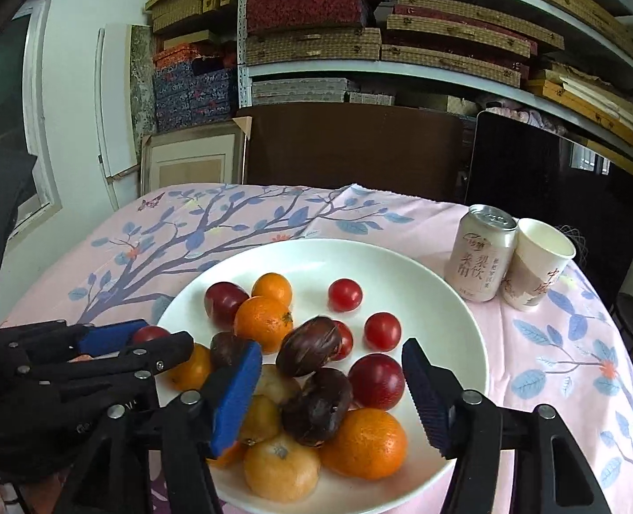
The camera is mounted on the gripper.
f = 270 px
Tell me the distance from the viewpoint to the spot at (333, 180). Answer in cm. Depth: 103.3cm.
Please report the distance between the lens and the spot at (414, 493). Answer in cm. Approximately 9.0cm.
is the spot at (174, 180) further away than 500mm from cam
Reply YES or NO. YES
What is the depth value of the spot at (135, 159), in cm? Somewhere near 117.0cm.
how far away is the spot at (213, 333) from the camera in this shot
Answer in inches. Its depth is about 8.7in.
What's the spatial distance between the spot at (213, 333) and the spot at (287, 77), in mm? Close to 1094mm.
